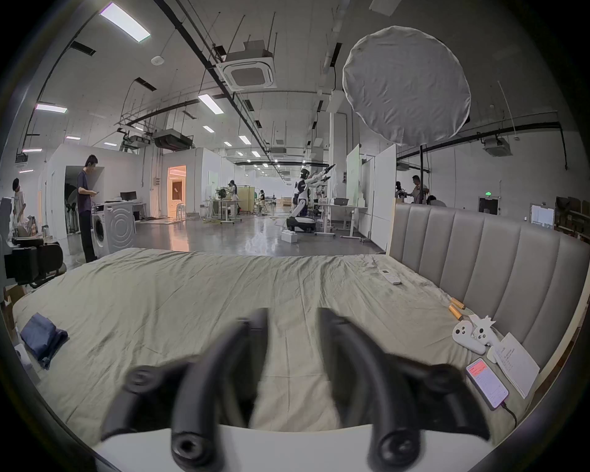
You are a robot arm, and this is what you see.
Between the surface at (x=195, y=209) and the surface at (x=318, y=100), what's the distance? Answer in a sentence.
Between the surface at (x=195, y=209) and the surface at (x=318, y=100), the distance is 6.28 metres.
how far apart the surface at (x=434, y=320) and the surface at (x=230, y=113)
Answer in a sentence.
Measured in 3D, the distance from the surface at (x=434, y=320) to the surface at (x=230, y=113) is 7.81 metres.
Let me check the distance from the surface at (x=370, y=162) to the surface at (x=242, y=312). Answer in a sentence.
The surface at (x=370, y=162) and the surface at (x=242, y=312) are 3.86 metres apart.
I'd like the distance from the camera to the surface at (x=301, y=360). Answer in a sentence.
The distance between the camera and the surface at (x=301, y=360) comes out to 0.33 metres.
